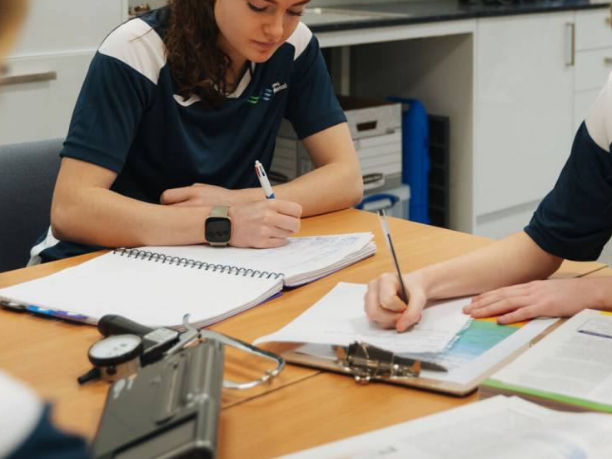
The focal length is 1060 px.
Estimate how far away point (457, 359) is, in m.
1.154
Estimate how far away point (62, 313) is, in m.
1.311
